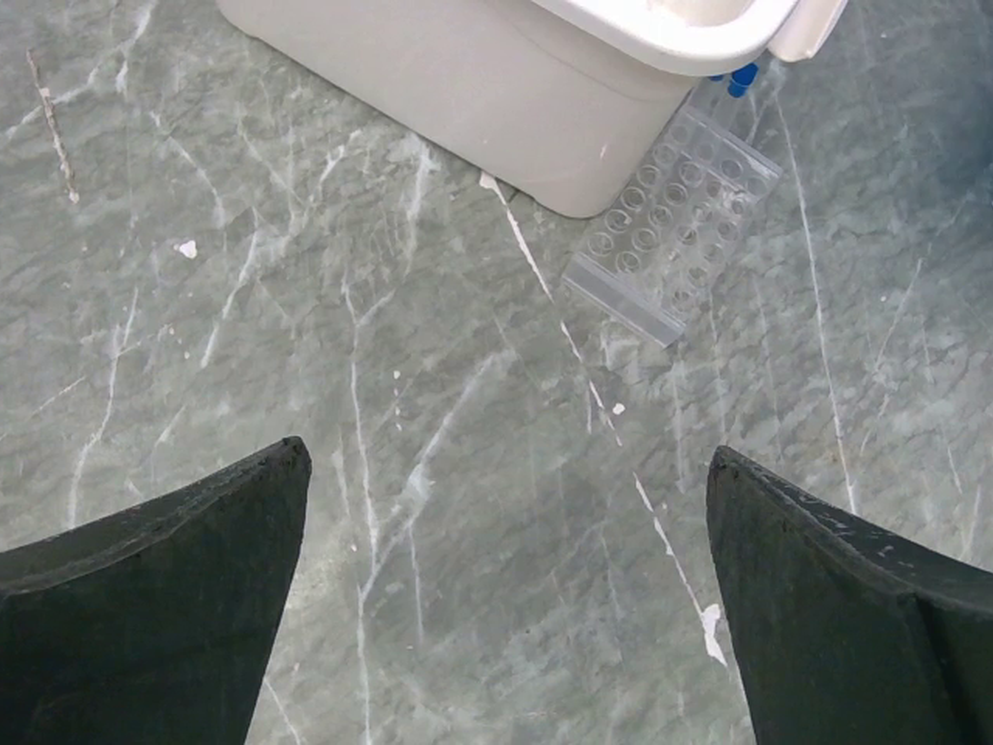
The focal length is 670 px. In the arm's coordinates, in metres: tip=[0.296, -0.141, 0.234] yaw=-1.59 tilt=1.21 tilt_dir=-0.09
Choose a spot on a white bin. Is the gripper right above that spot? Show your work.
White bin: pixel (539, 84)
Where the gripper would land: (451, 537)
Gap right in the picture ≈ 0.024 m
Gap up in the picture ≈ 0.196 m
Picture right, in the arm's axes = (cos(yaw), sin(yaw)) = (cos(-1.59), sin(-1.59)) = (-0.019, -1.000)
Picture up, in the arm's axes = (-sin(yaw), cos(yaw)) = (1.000, -0.019)
Move = gap right × picture right + gap up × picture up = 0.024 × (-0.019, -1.000) + 0.196 × (1.000, -0.019) = (0.196, -0.028) m
Target = tip + move = (0.296, -0.141) + (0.196, -0.028) = (0.492, -0.169) m
Length of the move = √(0.196² + (-0.028)²) = 0.198 m
Lined up (within 0.02 m)? 0.198 ≥ 0.02, so no
